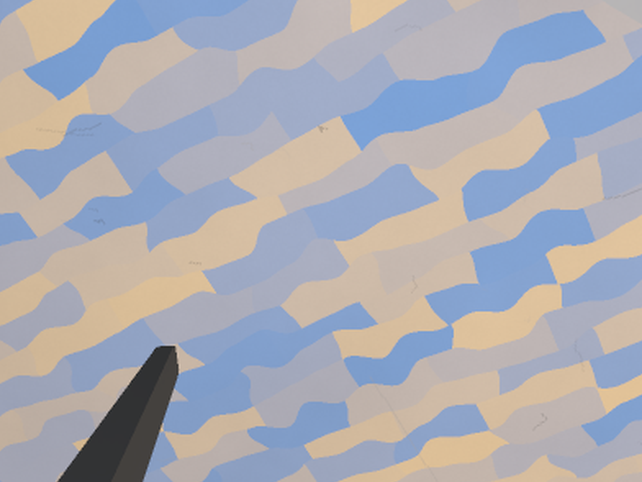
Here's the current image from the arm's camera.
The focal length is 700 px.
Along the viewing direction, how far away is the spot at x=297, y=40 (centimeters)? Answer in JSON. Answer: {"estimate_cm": 17.4}
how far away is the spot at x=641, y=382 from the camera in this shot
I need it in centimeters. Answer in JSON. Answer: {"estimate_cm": 21.0}
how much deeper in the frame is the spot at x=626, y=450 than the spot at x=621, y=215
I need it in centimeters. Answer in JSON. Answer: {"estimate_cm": 3.6}
